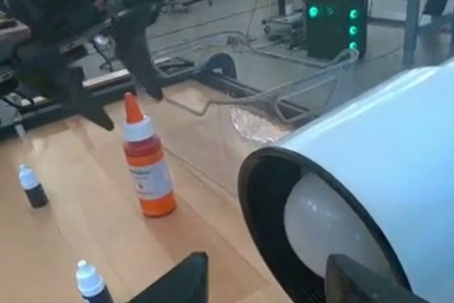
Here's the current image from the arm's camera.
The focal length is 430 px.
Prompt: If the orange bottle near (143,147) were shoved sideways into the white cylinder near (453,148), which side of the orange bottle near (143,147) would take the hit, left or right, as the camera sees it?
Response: right

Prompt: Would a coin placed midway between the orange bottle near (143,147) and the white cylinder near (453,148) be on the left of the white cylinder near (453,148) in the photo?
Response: yes

